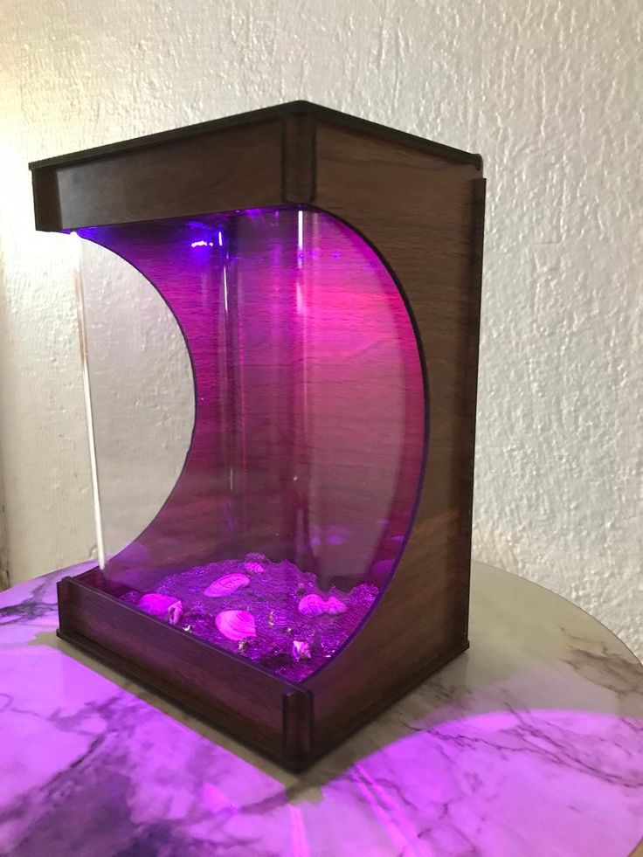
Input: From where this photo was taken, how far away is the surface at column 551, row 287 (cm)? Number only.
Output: 64.4
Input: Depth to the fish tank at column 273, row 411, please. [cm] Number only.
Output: 54.3
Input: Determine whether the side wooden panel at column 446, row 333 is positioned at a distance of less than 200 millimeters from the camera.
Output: No
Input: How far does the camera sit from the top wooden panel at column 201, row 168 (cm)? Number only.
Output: 45.3
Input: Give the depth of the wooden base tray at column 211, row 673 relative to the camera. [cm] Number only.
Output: 49.3
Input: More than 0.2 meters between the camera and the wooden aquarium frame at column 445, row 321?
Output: Yes
